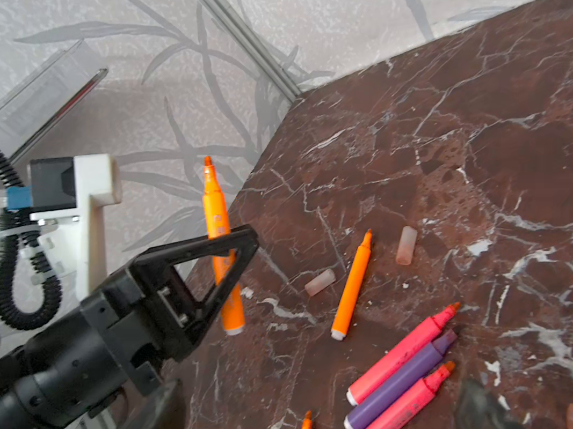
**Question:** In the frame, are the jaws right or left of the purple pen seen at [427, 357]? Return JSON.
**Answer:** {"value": "left"}

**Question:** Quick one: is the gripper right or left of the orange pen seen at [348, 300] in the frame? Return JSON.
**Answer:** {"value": "left"}

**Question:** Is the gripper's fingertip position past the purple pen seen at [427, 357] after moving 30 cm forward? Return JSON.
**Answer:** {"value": true}

